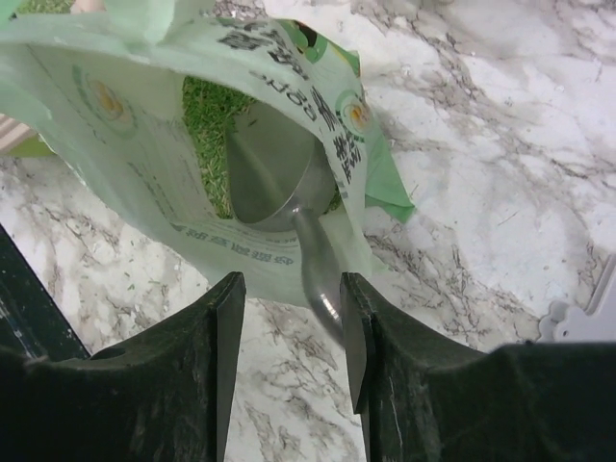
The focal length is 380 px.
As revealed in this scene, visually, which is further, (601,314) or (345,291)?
(601,314)

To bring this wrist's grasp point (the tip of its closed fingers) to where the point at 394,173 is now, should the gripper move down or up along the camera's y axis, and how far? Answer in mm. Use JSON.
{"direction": "up", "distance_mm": 72}

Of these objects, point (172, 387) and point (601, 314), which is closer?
point (172, 387)

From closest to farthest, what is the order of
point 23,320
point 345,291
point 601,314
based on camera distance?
point 345,291
point 601,314
point 23,320

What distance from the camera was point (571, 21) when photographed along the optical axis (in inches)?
12.76

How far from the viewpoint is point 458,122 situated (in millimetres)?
343

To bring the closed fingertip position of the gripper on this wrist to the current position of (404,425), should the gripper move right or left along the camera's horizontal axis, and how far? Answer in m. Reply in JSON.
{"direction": "right", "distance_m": 0.022}

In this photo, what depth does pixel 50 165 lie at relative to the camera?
482mm

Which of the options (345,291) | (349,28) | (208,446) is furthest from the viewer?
(349,28)

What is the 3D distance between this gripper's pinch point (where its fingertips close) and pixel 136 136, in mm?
156

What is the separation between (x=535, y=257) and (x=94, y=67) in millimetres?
344

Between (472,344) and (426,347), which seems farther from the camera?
(472,344)

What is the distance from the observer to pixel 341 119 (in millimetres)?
257

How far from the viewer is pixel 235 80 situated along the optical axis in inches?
5.57

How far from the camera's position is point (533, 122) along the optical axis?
0.32m

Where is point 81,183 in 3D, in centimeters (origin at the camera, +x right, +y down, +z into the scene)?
(-28.3, -6.1, 46.5)

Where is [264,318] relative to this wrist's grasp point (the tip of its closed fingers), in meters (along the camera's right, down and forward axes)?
(-0.039, 0.067, 0.228)

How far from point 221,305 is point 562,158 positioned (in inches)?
12.88

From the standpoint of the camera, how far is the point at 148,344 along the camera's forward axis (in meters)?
0.08

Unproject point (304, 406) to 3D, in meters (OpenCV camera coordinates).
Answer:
(-0.005, 0.164, 0.356)

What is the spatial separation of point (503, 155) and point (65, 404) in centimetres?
35.9

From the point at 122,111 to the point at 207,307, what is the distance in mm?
179

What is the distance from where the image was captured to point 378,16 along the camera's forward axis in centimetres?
37.5

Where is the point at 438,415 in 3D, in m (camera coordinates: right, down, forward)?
(0.017, 0.025, 0.051)

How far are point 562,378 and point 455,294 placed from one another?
317 millimetres

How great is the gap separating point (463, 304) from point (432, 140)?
0.15 meters

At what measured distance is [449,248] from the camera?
0.33 meters
